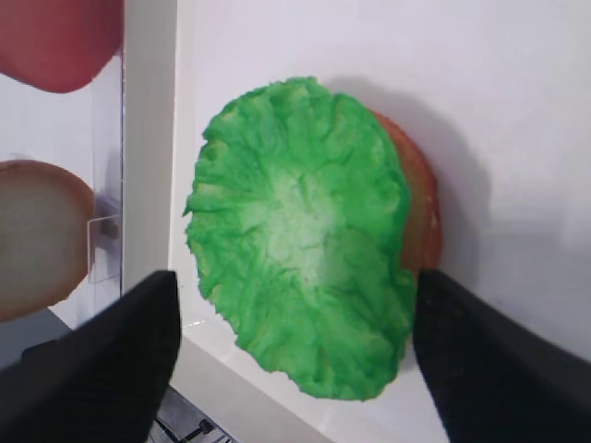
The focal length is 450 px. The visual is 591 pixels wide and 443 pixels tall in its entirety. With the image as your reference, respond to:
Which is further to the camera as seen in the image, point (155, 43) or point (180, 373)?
point (180, 373)

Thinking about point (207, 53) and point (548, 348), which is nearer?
point (548, 348)

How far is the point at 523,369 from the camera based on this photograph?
72 mm

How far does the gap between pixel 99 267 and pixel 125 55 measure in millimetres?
139

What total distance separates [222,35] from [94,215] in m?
0.15

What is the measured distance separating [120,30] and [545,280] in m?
0.23

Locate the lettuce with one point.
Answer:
(300, 232)

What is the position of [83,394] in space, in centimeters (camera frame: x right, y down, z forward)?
(-3.4, 2.9, 7.1)

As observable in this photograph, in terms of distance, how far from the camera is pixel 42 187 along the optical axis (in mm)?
260

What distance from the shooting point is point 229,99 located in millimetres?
214

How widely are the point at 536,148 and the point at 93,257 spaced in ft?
0.84

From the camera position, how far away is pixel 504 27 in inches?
5.41

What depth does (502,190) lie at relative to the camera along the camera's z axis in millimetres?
145

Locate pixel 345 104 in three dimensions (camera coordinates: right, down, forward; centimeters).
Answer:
(1.4, -3.0, 13.3)

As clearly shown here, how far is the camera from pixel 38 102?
34.2 centimetres

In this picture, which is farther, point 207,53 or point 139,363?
point 207,53

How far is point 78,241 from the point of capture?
0.28m

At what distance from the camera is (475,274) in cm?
15.5
